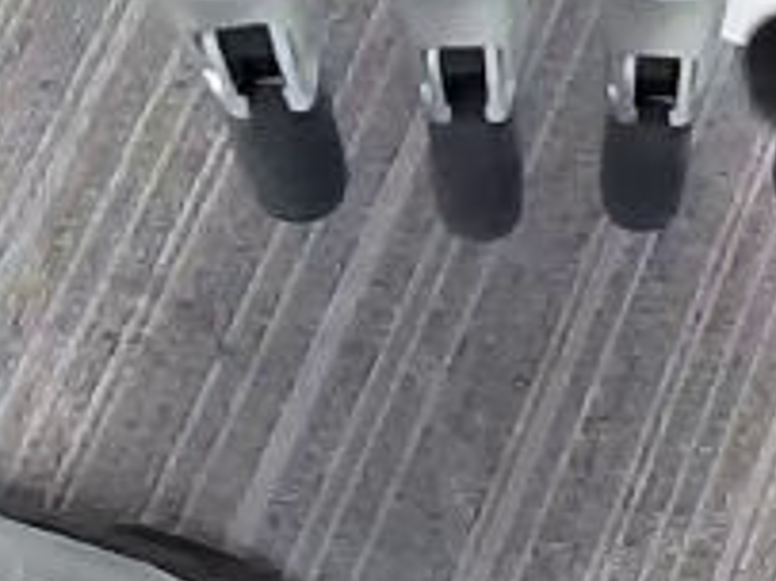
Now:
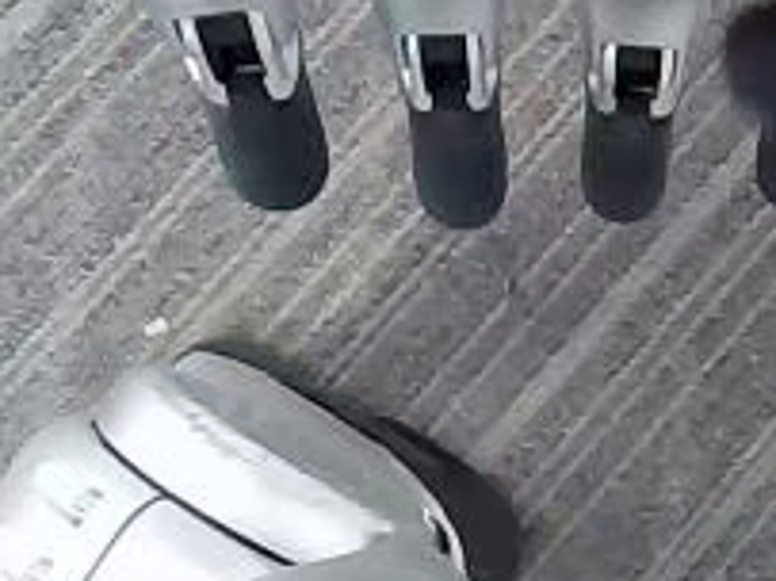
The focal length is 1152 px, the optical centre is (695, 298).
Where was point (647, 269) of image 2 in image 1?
[356, 283]
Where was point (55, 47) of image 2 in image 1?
out of view
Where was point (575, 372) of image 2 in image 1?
[315, 409]
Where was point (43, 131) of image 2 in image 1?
out of view
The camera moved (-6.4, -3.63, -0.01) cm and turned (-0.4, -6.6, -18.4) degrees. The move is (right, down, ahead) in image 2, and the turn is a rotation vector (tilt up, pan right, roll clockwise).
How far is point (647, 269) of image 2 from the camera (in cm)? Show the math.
In image 1: (356, 283)
Lens distortion: small
Without the rotation = (356, 283) rotated by (0.4, 6.6, 18.4) degrees = (516, 193)
Disparity in x = 516 - 647 = -131 px
Pixels from centre = 516 - 695 = -179 px
Depth = (focal length · move right - pixels from centre · move ahead) / disparity = (1152 · (-6.4) - (-179) · (-0.01)) / (-131) = (-7372.8 - 1.79) / (-131) = -7374.59 / (-131) = 56.3 cm
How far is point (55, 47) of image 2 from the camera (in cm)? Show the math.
In image 1: out of view, so can't triangulate
Estimated depth ≈ 52.4 cm
